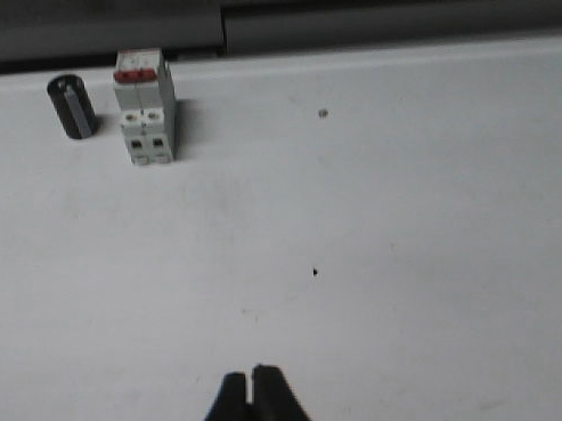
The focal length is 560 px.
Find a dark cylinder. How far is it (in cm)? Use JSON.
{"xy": [65, 90], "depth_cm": 46.6}
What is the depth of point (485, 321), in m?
0.36
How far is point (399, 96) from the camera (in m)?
0.50
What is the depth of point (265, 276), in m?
0.40
